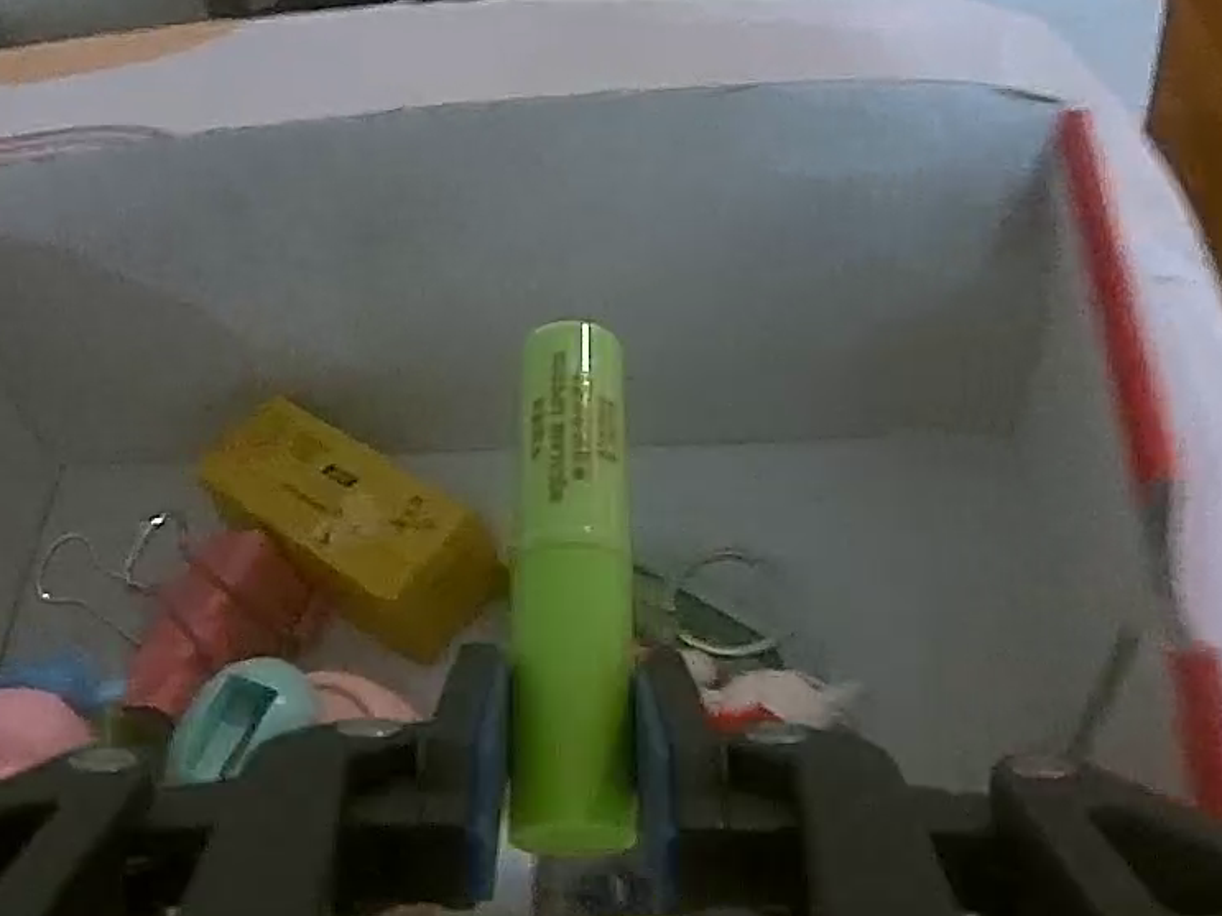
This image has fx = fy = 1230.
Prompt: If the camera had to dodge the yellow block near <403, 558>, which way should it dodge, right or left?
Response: right

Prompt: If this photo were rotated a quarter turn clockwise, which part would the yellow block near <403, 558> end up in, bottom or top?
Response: top

